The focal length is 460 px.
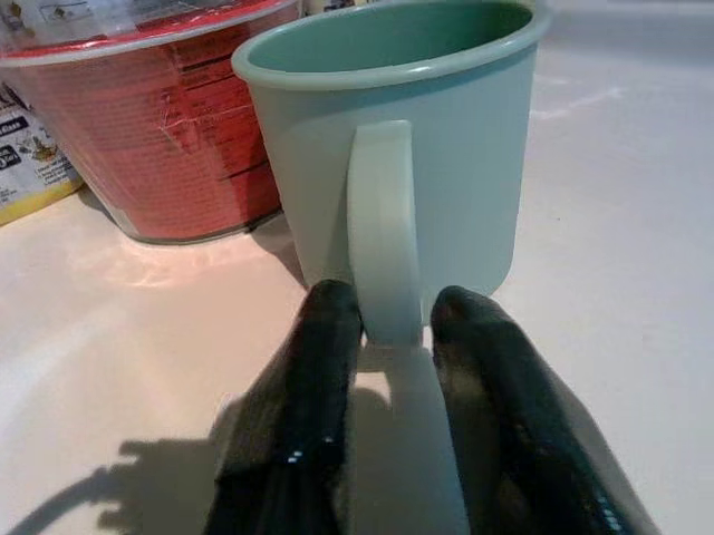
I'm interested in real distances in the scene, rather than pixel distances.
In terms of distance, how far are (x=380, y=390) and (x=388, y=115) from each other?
7.3 cm

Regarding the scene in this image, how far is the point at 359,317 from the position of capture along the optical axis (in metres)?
0.09

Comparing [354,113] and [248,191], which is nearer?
[354,113]

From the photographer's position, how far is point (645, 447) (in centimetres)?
10.8

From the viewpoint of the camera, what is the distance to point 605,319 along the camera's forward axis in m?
0.14

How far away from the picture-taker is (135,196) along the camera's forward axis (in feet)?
0.61

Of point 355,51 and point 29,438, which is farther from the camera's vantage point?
point 355,51

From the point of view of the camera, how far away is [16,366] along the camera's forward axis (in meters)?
0.16

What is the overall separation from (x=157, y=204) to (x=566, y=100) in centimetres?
23.0

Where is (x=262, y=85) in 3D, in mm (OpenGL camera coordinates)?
(-25, 45, -113)

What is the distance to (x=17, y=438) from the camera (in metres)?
0.13

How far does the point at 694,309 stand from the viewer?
0.452ft

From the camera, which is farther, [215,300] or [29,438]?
[215,300]

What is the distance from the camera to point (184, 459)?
4.76 inches

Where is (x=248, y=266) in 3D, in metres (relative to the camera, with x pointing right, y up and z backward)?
(-0.046, 0.000, -0.181)

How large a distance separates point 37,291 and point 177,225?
0.07 metres

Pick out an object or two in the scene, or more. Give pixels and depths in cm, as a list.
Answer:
- mug (391, 157): 9.5 cm

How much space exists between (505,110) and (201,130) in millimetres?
111
